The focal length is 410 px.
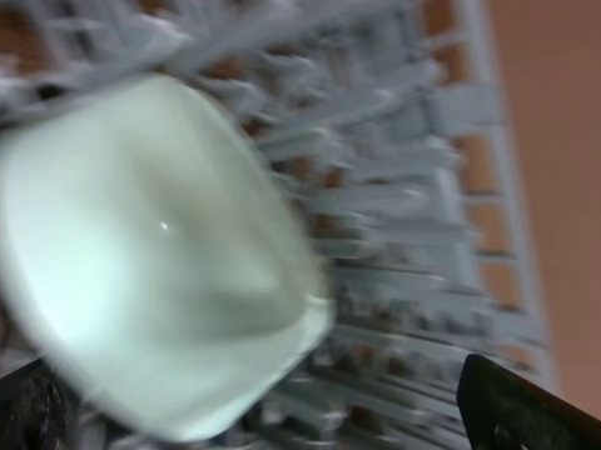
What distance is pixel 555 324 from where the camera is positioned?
443 millimetres

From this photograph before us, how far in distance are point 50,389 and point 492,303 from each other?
1.030ft

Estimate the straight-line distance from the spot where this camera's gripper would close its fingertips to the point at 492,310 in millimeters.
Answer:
275

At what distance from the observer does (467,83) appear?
291mm

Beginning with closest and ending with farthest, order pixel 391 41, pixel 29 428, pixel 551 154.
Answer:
pixel 29 428
pixel 391 41
pixel 551 154

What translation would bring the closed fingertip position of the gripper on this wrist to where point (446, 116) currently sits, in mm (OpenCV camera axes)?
(110, -111, 200)

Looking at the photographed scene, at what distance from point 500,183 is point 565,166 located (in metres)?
0.157

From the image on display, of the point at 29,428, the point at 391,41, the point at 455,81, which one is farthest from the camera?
the point at 455,81

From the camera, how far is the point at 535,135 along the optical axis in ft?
1.419

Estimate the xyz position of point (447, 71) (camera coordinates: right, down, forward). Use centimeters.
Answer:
(10.5, -11.1, 30.2)

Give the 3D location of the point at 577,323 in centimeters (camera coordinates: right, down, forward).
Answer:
(27.6, 9.8, 42.9)

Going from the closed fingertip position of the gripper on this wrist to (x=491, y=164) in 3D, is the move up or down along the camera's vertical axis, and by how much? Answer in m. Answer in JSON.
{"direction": "up", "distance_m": 0.080}

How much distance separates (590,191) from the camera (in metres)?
0.408

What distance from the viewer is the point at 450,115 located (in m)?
0.295

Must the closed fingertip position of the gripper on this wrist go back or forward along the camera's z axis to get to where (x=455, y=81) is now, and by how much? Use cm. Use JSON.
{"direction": "forward", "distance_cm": 20.5}

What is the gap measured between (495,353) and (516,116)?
0.831 feet

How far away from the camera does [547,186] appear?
43.1 centimetres

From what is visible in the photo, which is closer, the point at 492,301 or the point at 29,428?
the point at 29,428

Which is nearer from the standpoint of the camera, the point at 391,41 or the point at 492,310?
the point at 391,41

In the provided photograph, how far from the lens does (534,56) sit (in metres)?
0.425

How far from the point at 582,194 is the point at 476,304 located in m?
0.191

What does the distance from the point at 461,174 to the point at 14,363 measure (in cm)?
30.9

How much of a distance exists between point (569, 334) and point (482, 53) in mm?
307

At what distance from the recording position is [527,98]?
0.433m

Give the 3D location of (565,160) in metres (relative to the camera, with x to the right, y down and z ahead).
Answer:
(0.258, -0.063, 0.419)

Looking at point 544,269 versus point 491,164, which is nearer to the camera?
point 491,164

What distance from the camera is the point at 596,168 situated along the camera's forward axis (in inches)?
15.88
